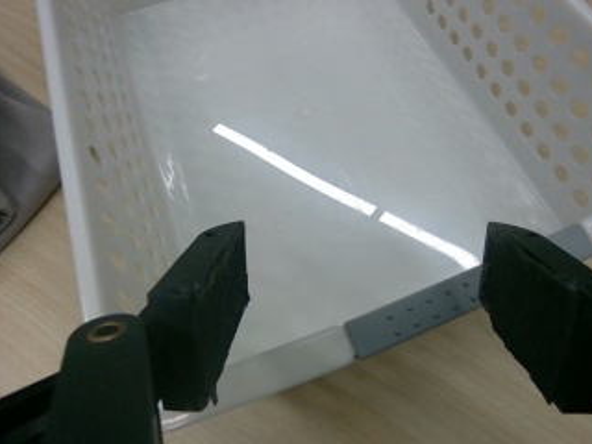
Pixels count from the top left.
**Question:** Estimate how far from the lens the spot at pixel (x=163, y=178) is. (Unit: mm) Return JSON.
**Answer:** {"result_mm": 230}

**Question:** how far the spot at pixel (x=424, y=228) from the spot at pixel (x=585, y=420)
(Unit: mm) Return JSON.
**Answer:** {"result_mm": 108}

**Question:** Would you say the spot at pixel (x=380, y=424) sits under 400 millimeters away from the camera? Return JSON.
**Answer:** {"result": true}

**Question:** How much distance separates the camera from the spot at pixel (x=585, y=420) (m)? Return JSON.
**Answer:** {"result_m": 0.161}

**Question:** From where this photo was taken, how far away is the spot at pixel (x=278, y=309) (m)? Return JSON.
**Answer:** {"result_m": 0.194}

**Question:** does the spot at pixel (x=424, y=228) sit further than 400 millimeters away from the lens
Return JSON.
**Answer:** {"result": false}

